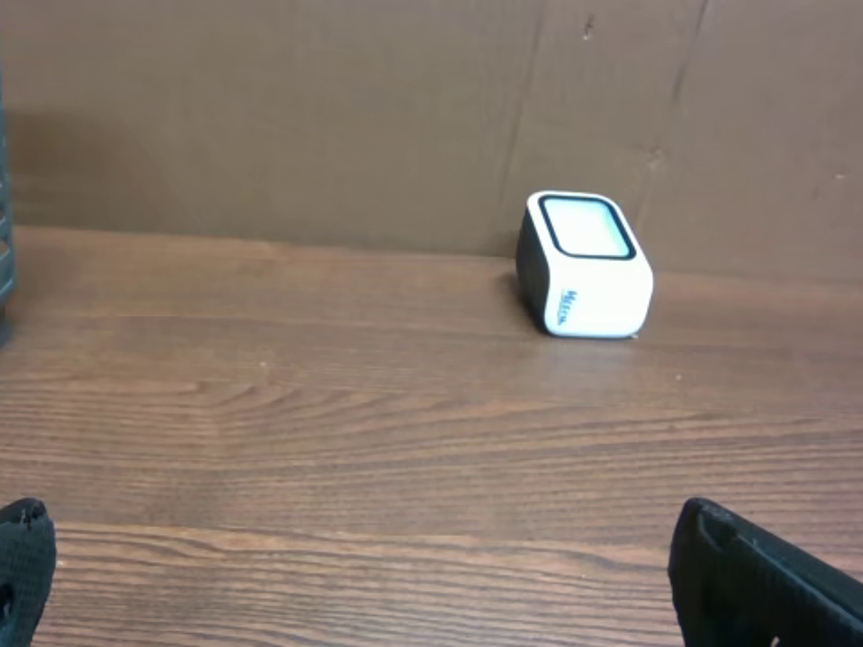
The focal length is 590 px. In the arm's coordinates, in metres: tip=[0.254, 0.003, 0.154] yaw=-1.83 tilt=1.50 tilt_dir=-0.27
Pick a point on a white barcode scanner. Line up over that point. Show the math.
White barcode scanner: pixel (585, 268)
Spot straight below the gripper: below the image
Error right in the image ≈ 0.198 m
Error up in the image ≈ 0.361 m
Image right, in the arm's axes = (cos(yaw), sin(yaw)) = (cos(-1.83), sin(-1.83)) = (-0.256, -0.967)
Image up, in the arm's axes = (-sin(yaw), cos(yaw)) = (0.967, -0.256)
Move = error right × image right + error up × image up = 0.198 × (-0.256, -0.967) + 0.361 × (0.967, -0.256) = (0.298, -0.284) m
Target = tip + move = (0.254, 0.003) + (0.298, -0.284) = (0.552, -0.281) m
Distance to move = √(0.298² + (-0.284)²) = 0.412 m
Already lined up (within 0.02 m)? 0.412 ≥ 0.02, so no
